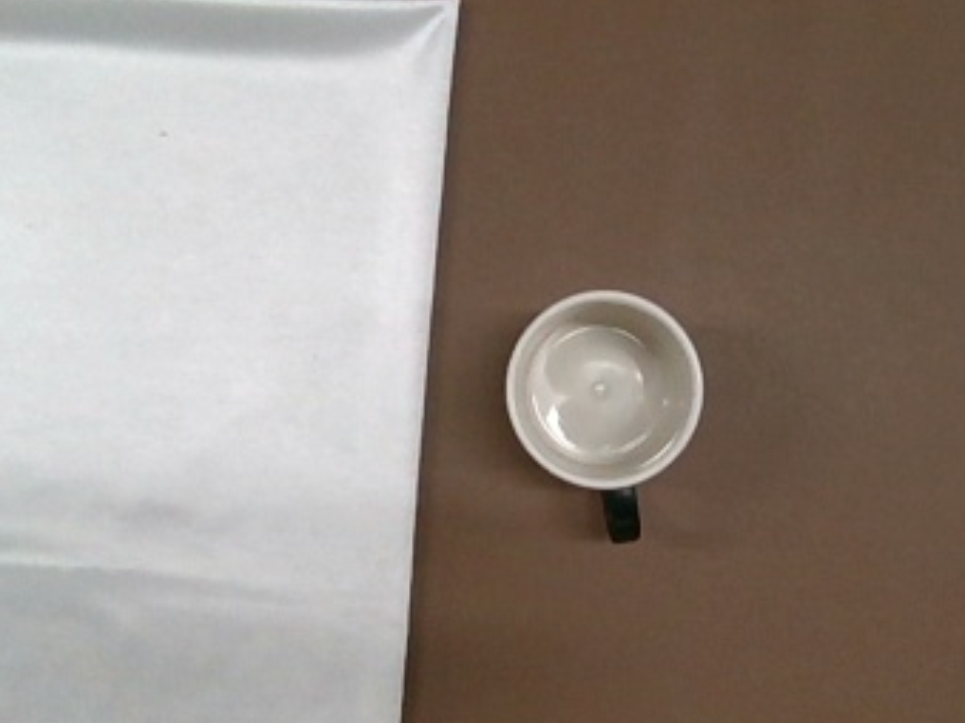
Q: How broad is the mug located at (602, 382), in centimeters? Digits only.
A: 10.2
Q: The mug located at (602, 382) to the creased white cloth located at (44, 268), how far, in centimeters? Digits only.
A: 31.9
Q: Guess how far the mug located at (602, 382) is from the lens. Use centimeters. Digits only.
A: 61.4
